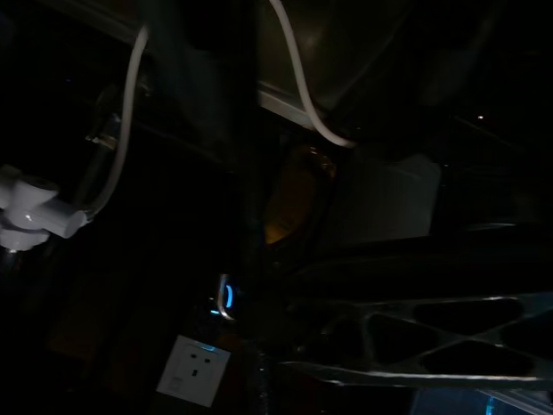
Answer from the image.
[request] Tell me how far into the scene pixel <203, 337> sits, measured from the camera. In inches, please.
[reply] Around 20.0 inches
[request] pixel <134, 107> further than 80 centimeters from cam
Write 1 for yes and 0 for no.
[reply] 0
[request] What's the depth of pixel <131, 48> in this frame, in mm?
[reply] Around 458 millimeters
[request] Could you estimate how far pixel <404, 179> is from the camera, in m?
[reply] Around 0.380 meters
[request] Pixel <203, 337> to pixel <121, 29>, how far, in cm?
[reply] Around 42.6 centimeters
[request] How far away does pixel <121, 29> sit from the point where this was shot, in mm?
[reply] Around 446 millimeters
